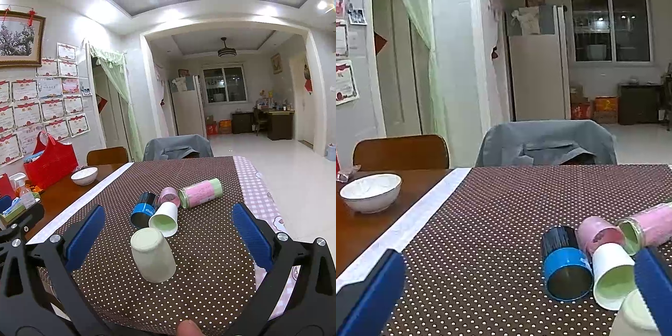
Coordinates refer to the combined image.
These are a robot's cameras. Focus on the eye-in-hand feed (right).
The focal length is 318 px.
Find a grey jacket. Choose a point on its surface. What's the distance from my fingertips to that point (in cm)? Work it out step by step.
Where the fingertips would meet: at (517, 246), depth ≈ 13.1 cm
Grey jacket: at (547, 143), depth ≈ 115.9 cm
Ahead = object depth - fingertip depth = 115.9 - 13.1 = 102.8 cm
Right of the fingertips ≈ 10.7 cm
Down from the fingertips ≈ -10.9 cm
Distance = sqrt(ahead^2 + right^2 + down^2) = sqrt(102.8^2 + 10.7^2 + (-10.9)^2) = 103.9 cm
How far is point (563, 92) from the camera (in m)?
4.014
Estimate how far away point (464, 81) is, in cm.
251.0
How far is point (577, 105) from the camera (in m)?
4.526
